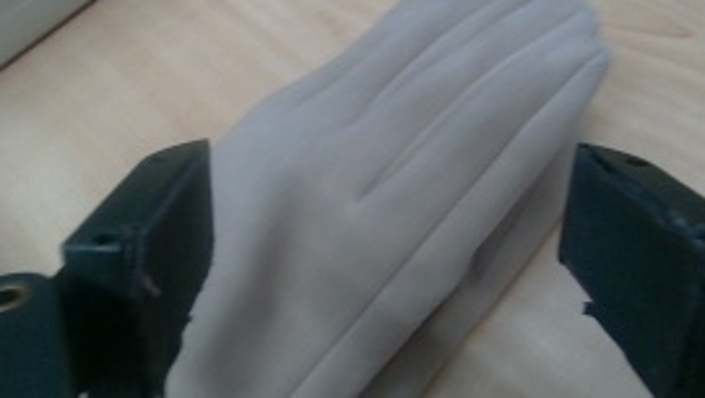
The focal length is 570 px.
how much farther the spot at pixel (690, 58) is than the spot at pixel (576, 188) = 0.091 m.
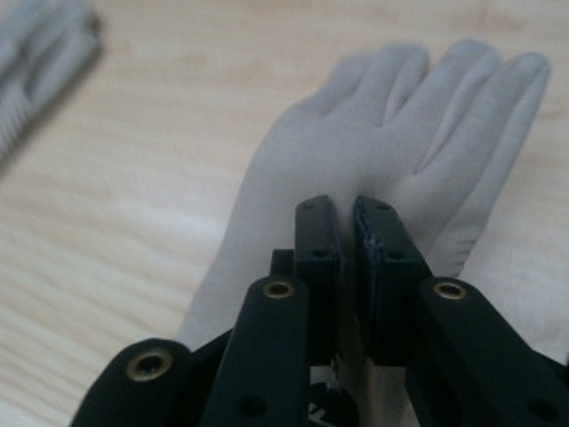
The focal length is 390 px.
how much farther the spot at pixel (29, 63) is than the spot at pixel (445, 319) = 0.166 m.
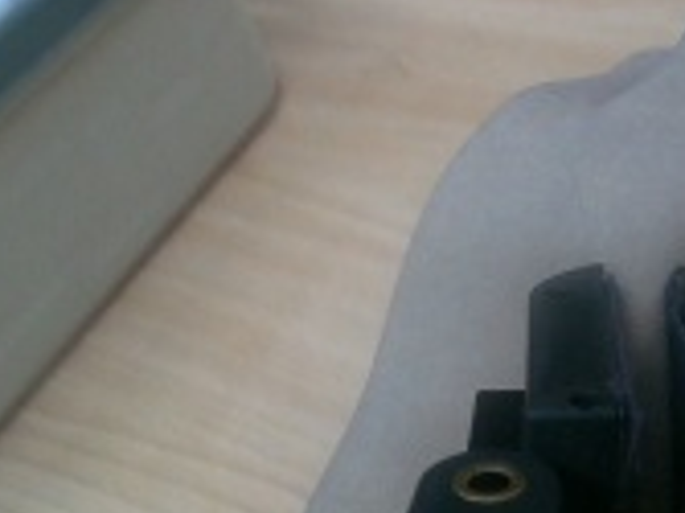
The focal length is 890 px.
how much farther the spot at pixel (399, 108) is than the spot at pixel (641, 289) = 0.180 m.
